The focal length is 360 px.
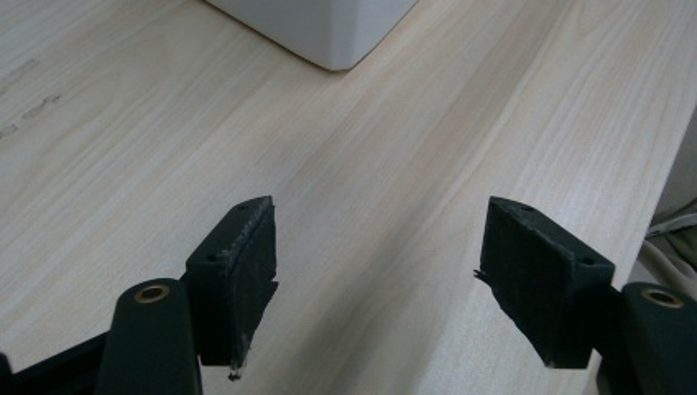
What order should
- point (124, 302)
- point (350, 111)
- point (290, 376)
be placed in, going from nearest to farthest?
1. point (124, 302)
2. point (290, 376)
3. point (350, 111)

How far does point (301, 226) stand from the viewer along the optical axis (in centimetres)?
15.6

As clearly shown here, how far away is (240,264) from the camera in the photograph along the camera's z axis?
7.4 centimetres

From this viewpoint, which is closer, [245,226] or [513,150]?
[245,226]

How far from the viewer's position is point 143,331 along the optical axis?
5.8cm

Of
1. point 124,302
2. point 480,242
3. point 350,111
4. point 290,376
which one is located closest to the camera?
point 124,302

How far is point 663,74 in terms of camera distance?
198mm

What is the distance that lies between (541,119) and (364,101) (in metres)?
0.09

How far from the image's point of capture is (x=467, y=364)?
0.459 feet

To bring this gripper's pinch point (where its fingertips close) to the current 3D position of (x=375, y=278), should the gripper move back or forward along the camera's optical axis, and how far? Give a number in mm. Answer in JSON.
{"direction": "forward", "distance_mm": 36}

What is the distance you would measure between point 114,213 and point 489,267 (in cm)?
15.1

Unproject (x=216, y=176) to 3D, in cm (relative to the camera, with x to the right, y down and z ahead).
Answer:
(-6.0, -0.9, 16.2)

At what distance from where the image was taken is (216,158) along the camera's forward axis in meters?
0.17

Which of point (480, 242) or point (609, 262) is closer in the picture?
point (609, 262)

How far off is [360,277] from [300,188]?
0.157ft

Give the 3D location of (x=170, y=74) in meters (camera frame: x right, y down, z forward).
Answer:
(-0.091, -0.062, 0.180)

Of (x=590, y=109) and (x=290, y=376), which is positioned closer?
(x=290, y=376)

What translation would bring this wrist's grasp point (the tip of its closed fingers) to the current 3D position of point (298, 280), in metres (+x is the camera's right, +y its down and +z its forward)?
(-0.030, 0.027, 0.034)

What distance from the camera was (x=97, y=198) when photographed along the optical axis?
155 mm

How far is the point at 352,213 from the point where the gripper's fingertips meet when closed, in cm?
4.6

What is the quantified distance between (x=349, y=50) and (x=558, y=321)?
0.14 metres

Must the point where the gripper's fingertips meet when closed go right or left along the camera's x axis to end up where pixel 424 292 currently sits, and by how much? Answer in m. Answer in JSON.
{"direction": "right", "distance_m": 0.022}

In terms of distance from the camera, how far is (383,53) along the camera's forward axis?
0.631 feet

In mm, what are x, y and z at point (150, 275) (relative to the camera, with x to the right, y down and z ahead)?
(-81, 32, 145)

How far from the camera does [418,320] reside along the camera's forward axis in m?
0.14

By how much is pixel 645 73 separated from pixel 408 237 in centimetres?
17.0

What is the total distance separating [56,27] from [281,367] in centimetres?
20.8
